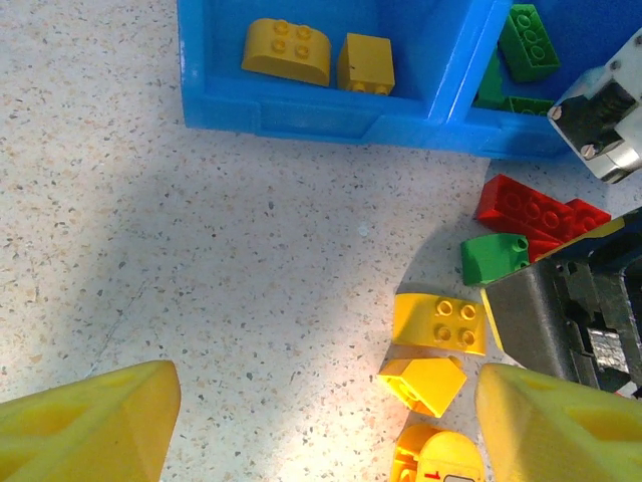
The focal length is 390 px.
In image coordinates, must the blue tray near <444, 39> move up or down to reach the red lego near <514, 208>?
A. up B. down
B.
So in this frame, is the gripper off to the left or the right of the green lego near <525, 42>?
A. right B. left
B.
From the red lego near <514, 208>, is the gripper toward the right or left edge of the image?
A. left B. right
A.
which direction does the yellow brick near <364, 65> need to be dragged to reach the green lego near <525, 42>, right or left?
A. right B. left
A.
